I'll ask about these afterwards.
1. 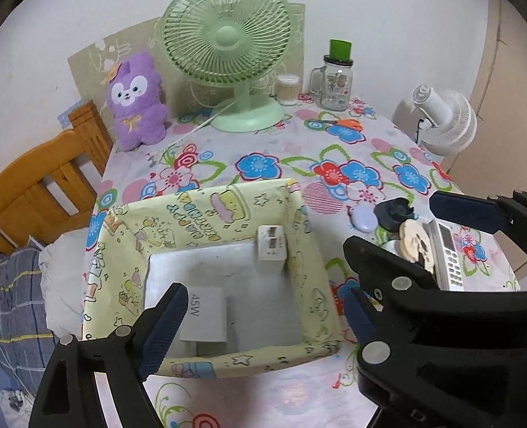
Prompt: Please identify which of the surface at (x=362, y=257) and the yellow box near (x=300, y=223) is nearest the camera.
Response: surface at (x=362, y=257)

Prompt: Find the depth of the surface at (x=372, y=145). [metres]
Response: 0.401

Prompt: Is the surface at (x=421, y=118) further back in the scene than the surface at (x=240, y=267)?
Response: Yes

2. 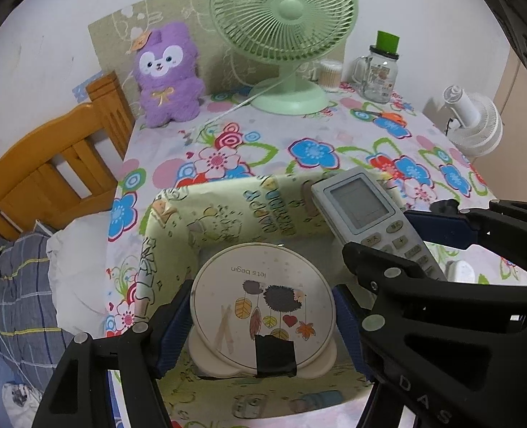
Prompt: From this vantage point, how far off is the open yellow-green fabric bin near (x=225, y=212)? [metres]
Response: 0.180

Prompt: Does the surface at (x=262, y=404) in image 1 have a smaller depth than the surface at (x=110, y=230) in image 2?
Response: Yes

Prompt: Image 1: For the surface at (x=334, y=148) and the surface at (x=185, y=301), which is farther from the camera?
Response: surface at (x=334, y=148)

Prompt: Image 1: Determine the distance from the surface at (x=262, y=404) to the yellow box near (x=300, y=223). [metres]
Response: 0.182

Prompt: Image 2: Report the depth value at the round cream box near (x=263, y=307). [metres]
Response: 0.097

